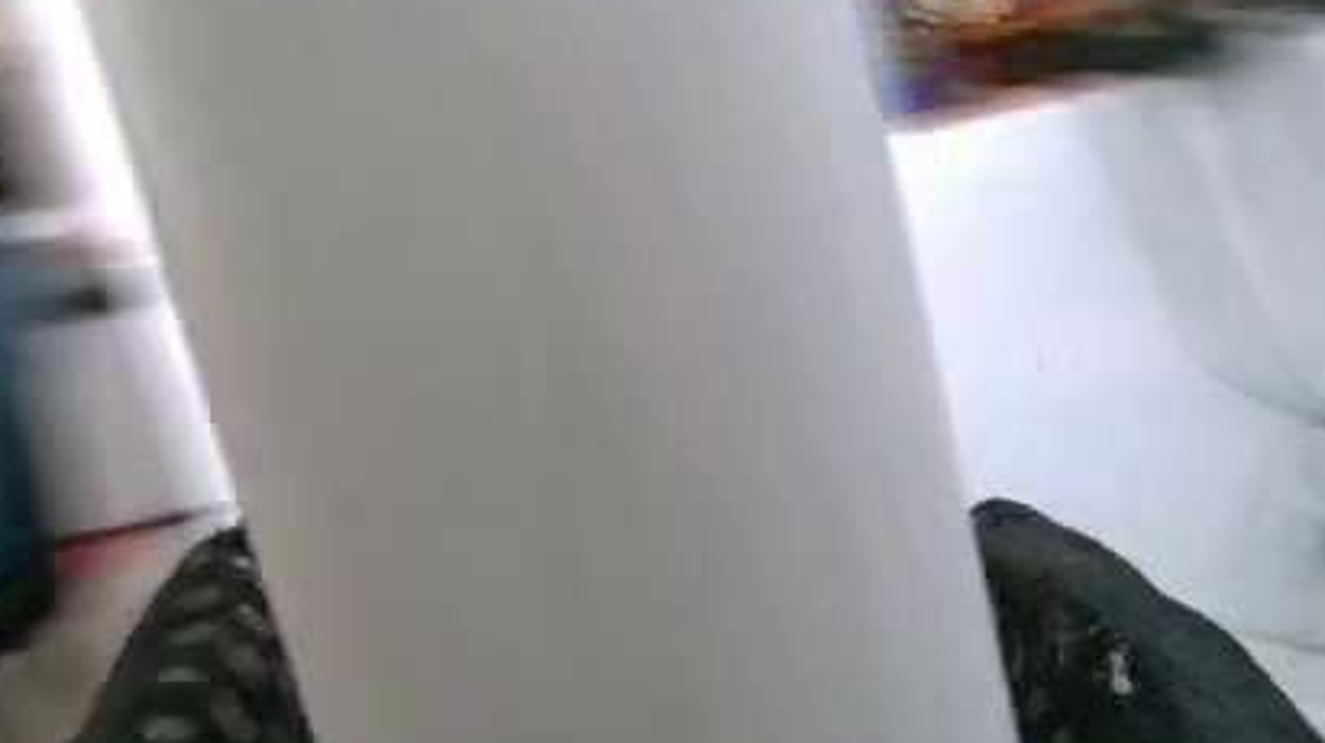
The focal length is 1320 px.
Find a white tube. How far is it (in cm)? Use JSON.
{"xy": [586, 512], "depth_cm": 5.6}
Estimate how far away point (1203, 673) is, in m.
0.07
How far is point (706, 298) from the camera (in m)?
0.06
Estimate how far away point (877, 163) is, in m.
0.06
